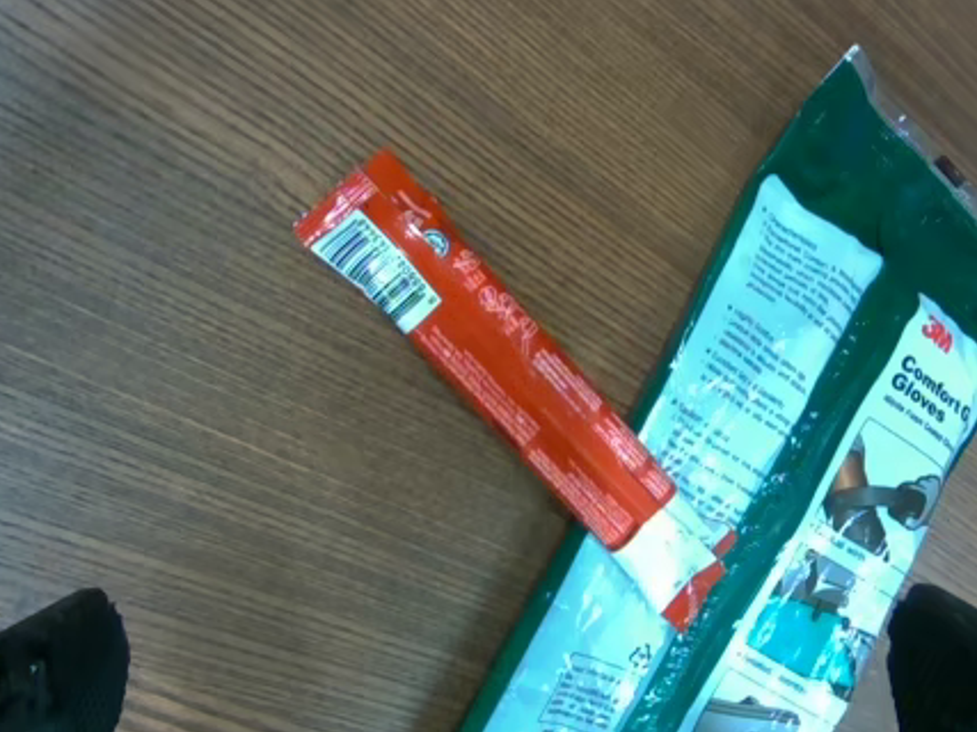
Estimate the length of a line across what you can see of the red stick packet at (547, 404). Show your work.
Actual size ≈ 16.1 cm
Edge pixels: (338, 187), (715, 579)
Apparent size = √((715 - 338)² + (579 - 187)²) = 544 px
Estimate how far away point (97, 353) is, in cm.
17.6
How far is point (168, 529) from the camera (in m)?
0.186
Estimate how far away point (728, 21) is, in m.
0.228
